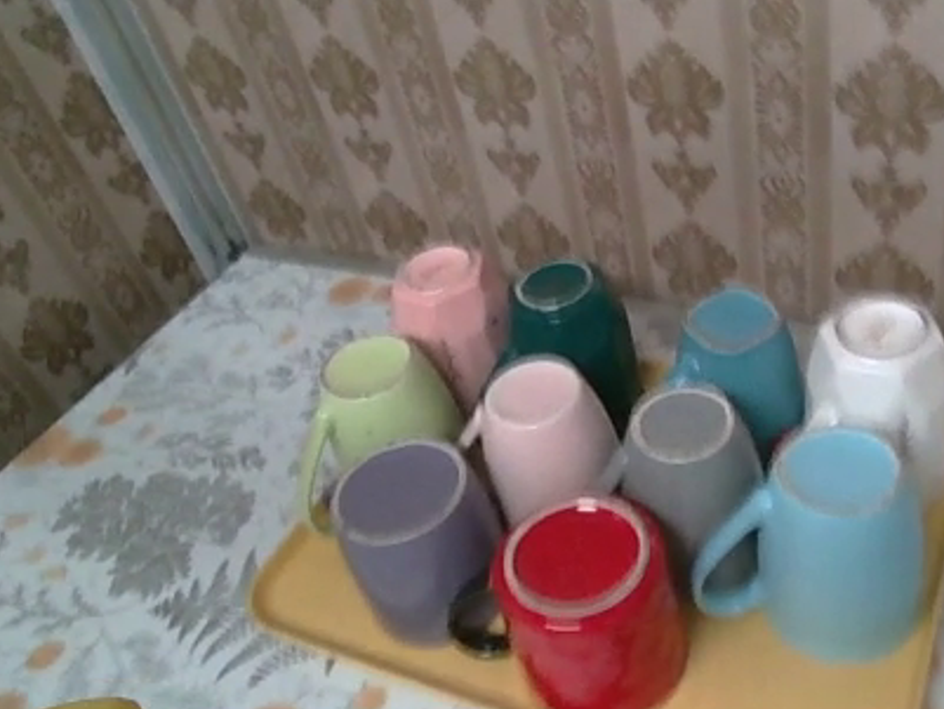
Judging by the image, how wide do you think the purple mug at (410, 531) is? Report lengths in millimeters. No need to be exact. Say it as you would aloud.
eighty millimetres
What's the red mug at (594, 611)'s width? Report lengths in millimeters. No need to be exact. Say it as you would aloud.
one hundred eleven millimetres
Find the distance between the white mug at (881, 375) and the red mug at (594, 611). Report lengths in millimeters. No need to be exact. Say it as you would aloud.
one hundred eighty-three millimetres
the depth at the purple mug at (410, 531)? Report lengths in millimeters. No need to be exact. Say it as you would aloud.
four hundred sixty millimetres
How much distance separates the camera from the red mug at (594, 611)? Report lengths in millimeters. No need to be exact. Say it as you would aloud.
four hundred eight millimetres
